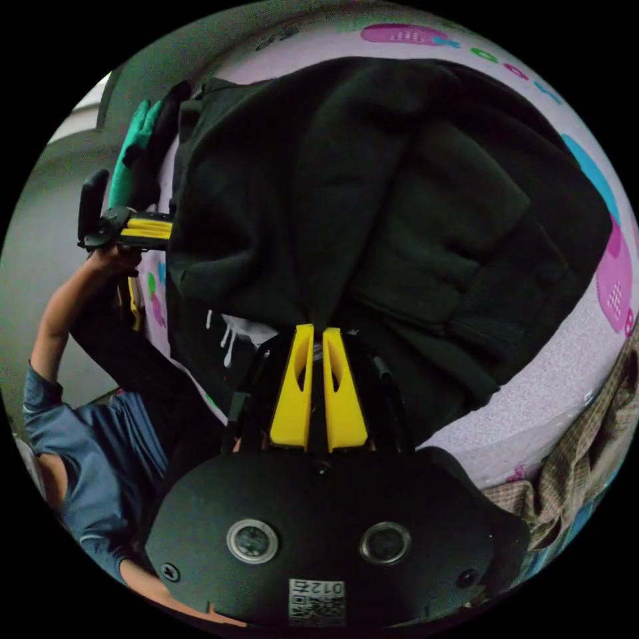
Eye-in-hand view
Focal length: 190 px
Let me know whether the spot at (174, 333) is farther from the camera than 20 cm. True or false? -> true
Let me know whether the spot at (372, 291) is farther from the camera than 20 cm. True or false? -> false
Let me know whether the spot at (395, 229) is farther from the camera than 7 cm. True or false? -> true
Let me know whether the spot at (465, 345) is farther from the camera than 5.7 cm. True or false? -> true
